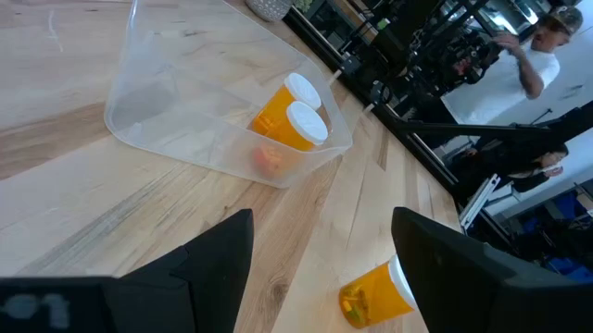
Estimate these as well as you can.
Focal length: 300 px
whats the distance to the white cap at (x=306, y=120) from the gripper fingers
169 mm
